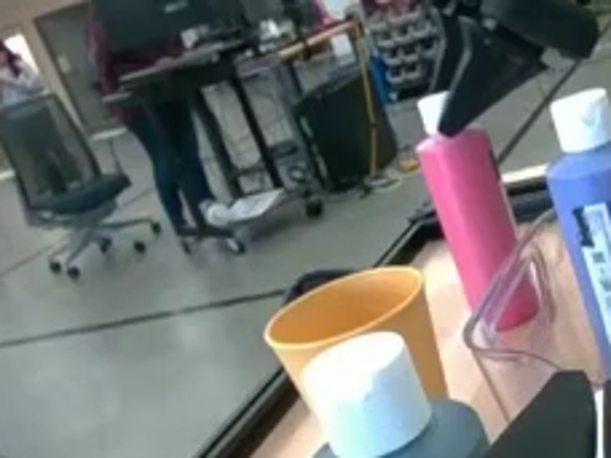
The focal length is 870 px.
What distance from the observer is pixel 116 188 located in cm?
422.9

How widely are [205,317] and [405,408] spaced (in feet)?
8.751

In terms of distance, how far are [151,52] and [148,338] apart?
130.3 centimetres

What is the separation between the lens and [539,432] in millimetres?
83

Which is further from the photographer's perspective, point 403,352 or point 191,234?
point 191,234

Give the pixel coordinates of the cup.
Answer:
[414,325]

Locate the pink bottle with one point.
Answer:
(464, 229)

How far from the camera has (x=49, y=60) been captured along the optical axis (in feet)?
16.013

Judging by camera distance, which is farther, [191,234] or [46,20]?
[46,20]

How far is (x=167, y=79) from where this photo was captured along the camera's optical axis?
3.576 m

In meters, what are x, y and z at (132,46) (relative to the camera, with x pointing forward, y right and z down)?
(3.655, -0.637, -0.706)

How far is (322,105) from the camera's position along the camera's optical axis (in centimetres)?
379.1

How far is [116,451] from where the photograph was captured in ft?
7.747

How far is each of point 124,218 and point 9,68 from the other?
1050 millimetres

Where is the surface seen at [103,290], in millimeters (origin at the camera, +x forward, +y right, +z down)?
(3513, -723, 235)

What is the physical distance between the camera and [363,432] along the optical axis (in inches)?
8.84

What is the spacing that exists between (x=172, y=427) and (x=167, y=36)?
6.158 feet

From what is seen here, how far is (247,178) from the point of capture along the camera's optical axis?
4140mm
